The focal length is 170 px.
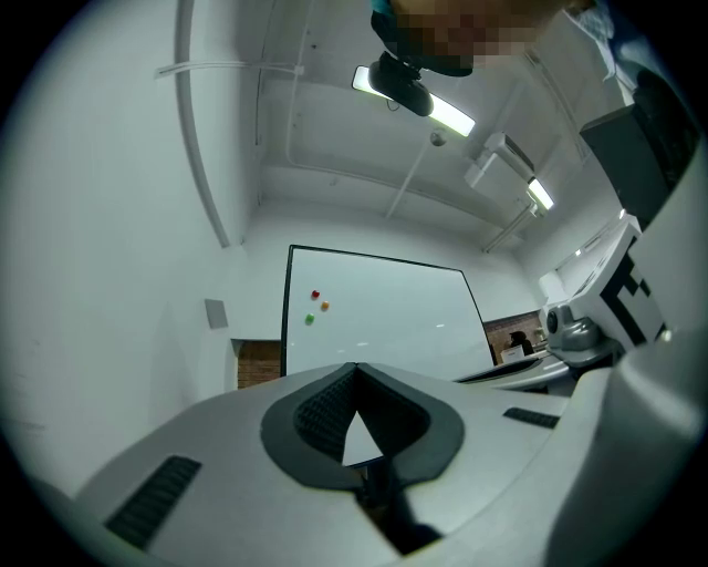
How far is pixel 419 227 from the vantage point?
2.392 meters

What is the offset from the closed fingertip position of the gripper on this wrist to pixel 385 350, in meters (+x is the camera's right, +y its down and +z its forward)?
(0.115, 0.213, 0.524)

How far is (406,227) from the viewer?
227.8cm

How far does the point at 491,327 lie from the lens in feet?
6.609

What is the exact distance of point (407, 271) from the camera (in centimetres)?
90.3

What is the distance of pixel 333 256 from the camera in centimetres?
77.7

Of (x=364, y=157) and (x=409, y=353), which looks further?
(x=364, y=157)

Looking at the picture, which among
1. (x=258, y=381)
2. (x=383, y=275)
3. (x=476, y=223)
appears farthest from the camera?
(x=476, y=223)

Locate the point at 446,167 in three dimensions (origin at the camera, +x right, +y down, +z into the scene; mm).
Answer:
(1220, -1544, 1795)

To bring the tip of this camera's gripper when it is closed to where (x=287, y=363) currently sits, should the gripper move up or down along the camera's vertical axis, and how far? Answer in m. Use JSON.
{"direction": "down", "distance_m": 0.210}

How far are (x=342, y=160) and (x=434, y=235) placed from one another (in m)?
1.711

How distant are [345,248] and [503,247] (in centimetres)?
412.7

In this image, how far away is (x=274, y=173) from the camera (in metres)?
1.552

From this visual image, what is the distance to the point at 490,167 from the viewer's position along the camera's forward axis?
134.3 cm

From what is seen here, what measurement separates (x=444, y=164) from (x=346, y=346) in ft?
8.053

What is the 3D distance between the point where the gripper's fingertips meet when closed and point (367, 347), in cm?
54.4

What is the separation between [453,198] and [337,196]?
178.1 centimetres

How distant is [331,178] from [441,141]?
1.231 metres

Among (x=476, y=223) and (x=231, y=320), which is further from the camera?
(x=476, y=223)

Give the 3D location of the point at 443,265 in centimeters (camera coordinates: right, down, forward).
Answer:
(120.5, -25.2, 211.5)

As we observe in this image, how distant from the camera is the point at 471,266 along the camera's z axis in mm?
2355

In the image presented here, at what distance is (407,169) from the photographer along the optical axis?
6.013 ft

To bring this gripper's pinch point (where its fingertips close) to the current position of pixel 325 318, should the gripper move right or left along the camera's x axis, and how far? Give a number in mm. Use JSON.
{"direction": "left", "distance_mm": 117}

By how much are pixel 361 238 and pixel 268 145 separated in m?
1.495

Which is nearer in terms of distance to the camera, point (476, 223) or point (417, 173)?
point (417, 173)

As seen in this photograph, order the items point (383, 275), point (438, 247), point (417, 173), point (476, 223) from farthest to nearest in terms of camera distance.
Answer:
point (476, 223) → point (438, 247) → point (417, 173) → point (383, 275)

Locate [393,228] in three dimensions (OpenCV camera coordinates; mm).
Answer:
(521, -743, 2159)
